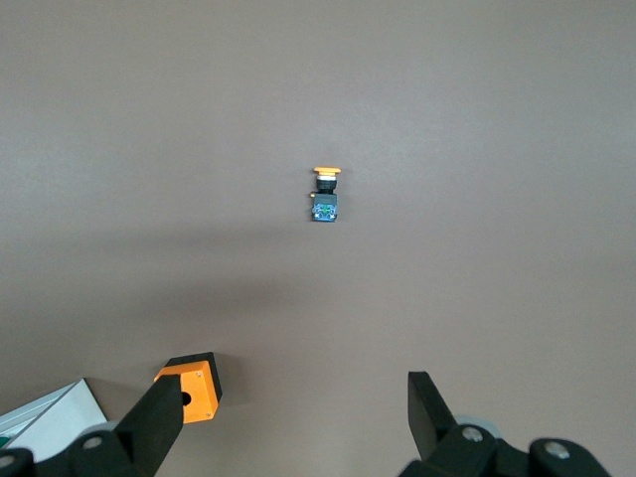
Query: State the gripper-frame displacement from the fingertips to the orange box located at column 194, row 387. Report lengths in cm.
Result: 16.7 centimetres left; 19.6 centimetres down; 36.8 centimetres forward
